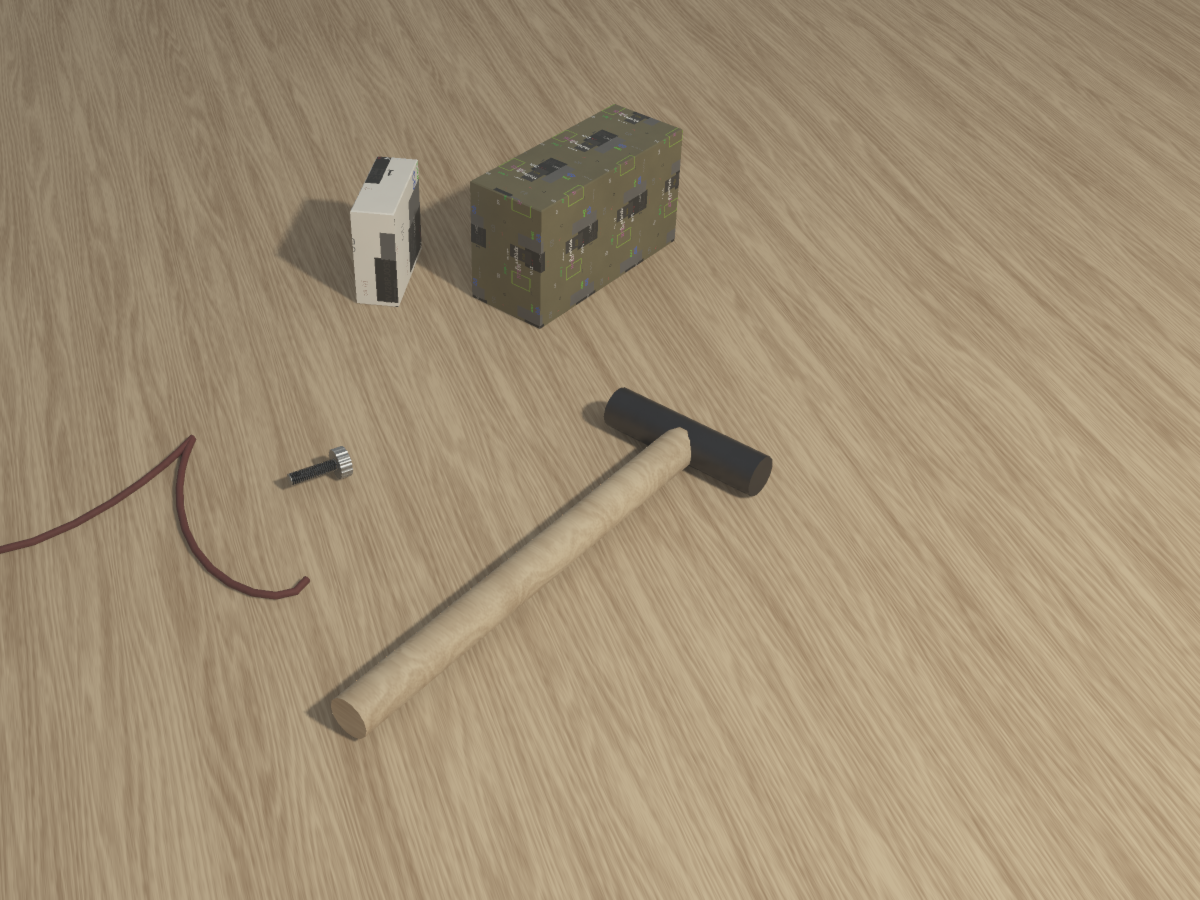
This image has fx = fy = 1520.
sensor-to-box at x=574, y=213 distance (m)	1.04
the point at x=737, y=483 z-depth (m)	0.92
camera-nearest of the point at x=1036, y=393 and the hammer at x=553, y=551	hammer at x=553, y=551
